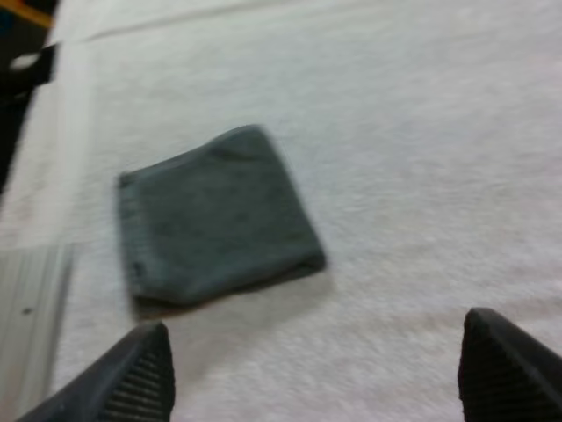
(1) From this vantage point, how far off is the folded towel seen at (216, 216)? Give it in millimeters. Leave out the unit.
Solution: 414
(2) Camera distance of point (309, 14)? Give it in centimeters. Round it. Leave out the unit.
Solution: 58
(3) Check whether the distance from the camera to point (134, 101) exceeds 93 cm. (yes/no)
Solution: no
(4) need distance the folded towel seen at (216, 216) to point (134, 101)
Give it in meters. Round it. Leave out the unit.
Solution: 0.18
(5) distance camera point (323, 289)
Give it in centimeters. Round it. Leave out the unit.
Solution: 38
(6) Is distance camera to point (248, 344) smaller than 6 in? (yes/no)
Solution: no
